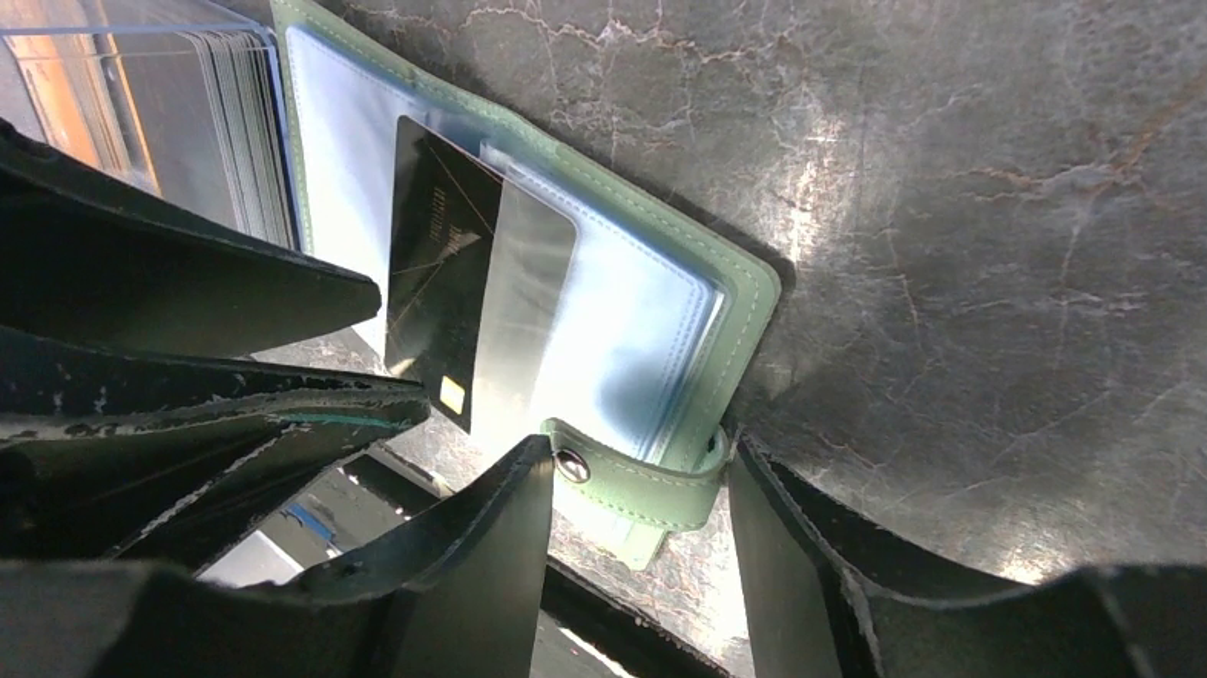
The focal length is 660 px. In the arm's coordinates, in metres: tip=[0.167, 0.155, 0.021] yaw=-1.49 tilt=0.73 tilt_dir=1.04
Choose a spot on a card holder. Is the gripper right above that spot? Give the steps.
Card holder: at (647, 322)
Going straight down, the gripper lands at: (641, 446)
Offset right in the image ~ -0.004 m
Offset up in the image ~ 0.026 m
Image right, in the arm's axes = (cos(yaw), sin(yaw)) = (cos(-1.49), sin(-1.49)) = (0.081, -0.997)
Image up, in the arm's axes = (-sin(yaw), cos(yaw)) = (0.997, 0.081)
Move = offset right * image right + offset up * image up = -0.004 * (0.081, -0.997) + 0.026 * (0.997, 0.081) = (0.026, 0.006) m
Goal = tip + move = (0.167, 0.155) + (0.026, 0.006) = (0.193, 0.161) m
Distance to move = sqrt(0.026**2 + 0.006**2) = 0.027 m
Lined up (within 0.02 m)? 0.027 >= 0.02, so no
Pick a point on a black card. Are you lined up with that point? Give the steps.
Black card: at (445, 184)
Going straight down, the gripper lands at: (641, 446)
Offset right in the image ~ -0.061 m
Offset up in the image ~ 0.050 m
Image right, in the arm's axes = (cos(yaw), sin(yaw)) = (cos(-1.49), sin(-1.49)) = (0.081, -0.997)
Image up, in the arm's axes = (-sin(yaw), cos(yaw)) = (0.997, 0.081)
Move = offset right * image right + offset up * image up = -0.061 * (0.081, -0.997) + 0.050 * (0.997, 0.081) = (0.045, 0.065) m
Goal = tip + move = (0.167, 0.155) + (0.045, 0.065) = (0.212, 0.220) m
Distance to move = sqrt(0.045**2 + 0.065**2) = 0.079 m
Lined up (within 0.02 m)? 0.079 >= 0.02, so no
